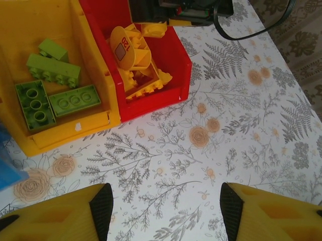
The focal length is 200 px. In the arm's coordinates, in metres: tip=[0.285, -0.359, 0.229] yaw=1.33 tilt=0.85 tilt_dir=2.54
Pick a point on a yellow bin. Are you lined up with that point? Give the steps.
Yellow bin: at (30, 25)
Where the gripper would land, going straight down: (110, 188)
Gap right in the image ~ -0.125 m
Gap up in the image ~ 0.205 m
Image right, in the arm's axes = (cos(yaw), sin(yaw)) = (cos(1.33), sin(1.33)) = (0.238, 0.971)
Image up, in the arm's axes = (-sin(yaw), cos(yaw)) = (-0.971, 0.238)
Move = gap right * image right + gap up * image up = -0.125 * (0.238, 0.971) + 0.205 * (-0.971, 0.238) = (-0.229, -0.073) m
New position = tip + move = (0.285, -0.359) + (-0.229, -0.073) = (0.056, -0.432) m
Length of the move = sqrt((-0.229)**2 + (-0.073)**2) = 0.240 m
Lined up (within 0.02 m)? 0.240 >= 0.02, so no
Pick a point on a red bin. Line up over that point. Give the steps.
Red bin: at (166, 95)
Where the gripper would land, going straight down: (110, 188)
Gap right in the image ~ 0.068 m
Gap up in the image ~ 0.136 m
Image right, in the arm's axes = (cos(yaw), sin(yaw)) = (cos(1.33), sin(1.33)) = (0.238, 0.971)
Image up, in the arm's axes = (-sin(yaw), cos(yaw)) = (-0.971, 0.238)
Move = gap right * image right + gap up * image up = 0.068 * (0.238, 0.971) + 0.136 * (-0.971, 0.238) = (-0.116, 0.098) m
New position = tip + move = (0.285, -0.359) + (-0.116, 0.098) = (0.169, -0.261) m
Length of the move = sqrt((-0.116)**2 + 0.098**2) = 0.152 m
Lined up already (within 0.02 m)? 0.152 >= 0.02, so no
